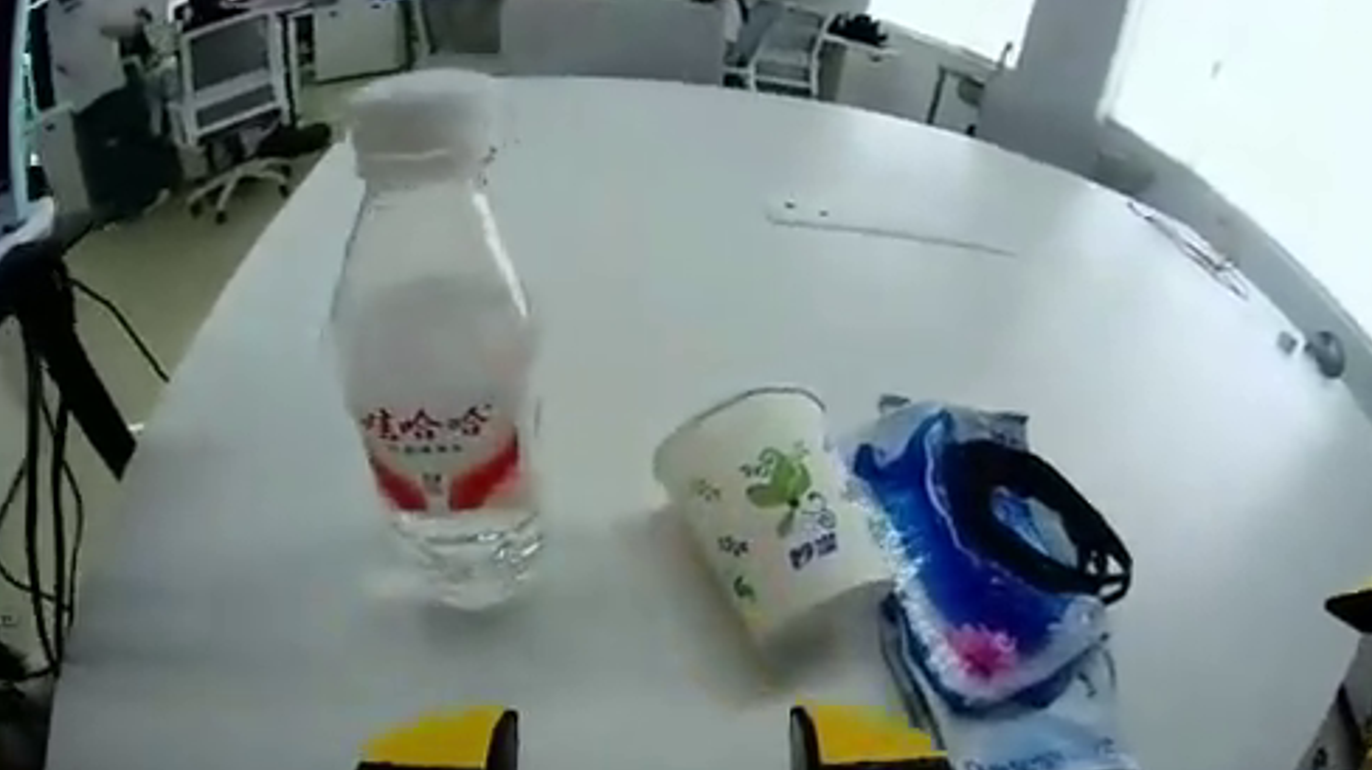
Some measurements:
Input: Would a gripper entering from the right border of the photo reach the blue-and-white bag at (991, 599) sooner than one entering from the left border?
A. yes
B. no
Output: A.
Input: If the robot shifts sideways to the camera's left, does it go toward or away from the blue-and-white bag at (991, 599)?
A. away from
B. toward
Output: A.
